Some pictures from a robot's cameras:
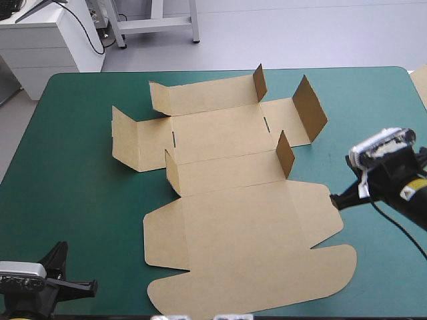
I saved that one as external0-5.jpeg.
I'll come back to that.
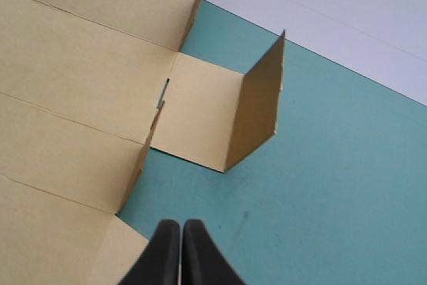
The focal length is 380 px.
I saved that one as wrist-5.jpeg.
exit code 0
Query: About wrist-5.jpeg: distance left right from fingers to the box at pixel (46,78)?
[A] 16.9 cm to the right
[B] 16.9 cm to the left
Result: [B] 16.9 cm to the left
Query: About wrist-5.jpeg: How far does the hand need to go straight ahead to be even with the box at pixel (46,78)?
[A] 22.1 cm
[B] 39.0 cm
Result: [B] 39.0 cm
